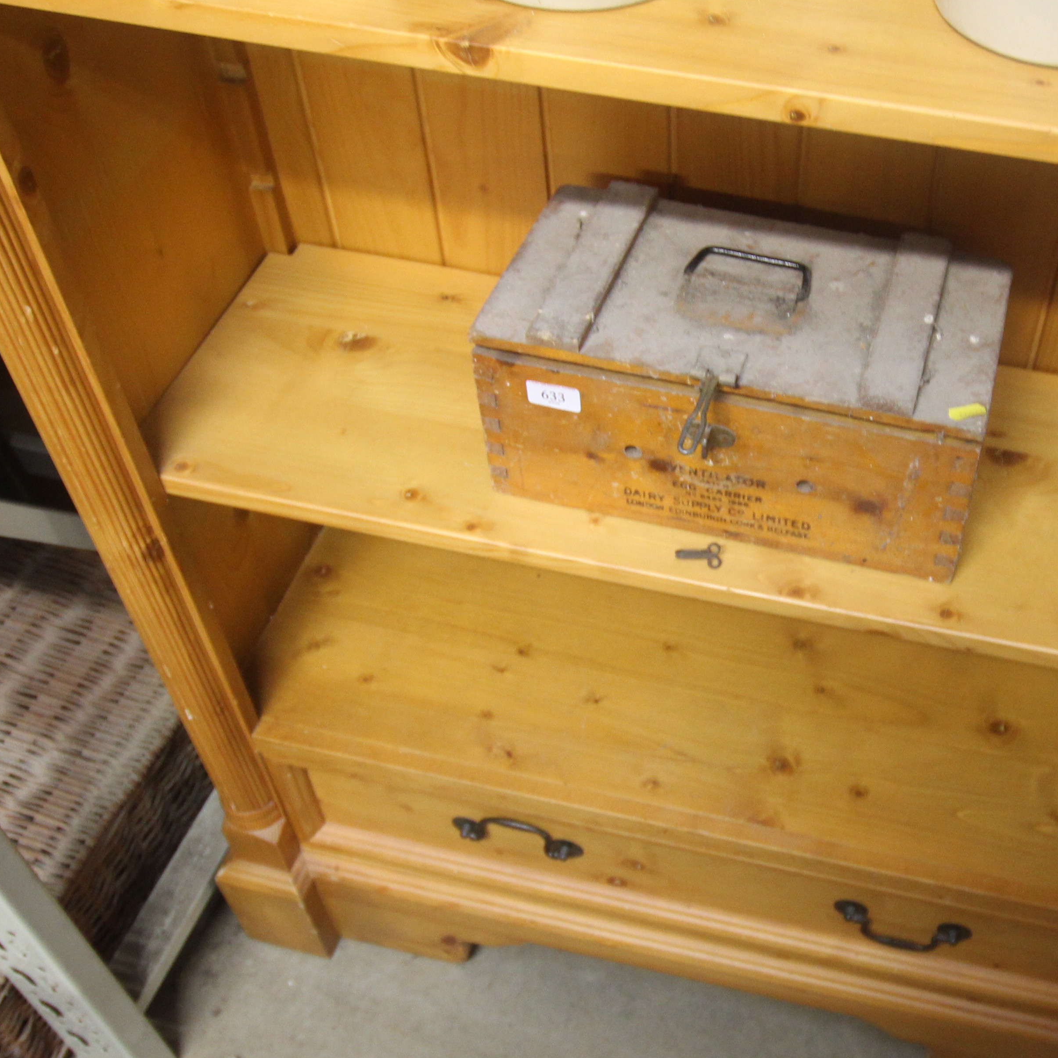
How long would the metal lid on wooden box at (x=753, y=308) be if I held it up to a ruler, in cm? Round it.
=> Probably 31 centimeters.
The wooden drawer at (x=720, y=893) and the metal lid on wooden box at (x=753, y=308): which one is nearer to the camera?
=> Should be the metal lid on wooden box.
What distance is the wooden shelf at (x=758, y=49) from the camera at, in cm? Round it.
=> Maybe 79 centimeters.
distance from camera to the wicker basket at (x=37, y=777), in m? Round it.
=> Somewhere near 1.40 meters.
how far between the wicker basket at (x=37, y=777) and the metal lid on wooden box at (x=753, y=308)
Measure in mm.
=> Close to 828 millimeters.
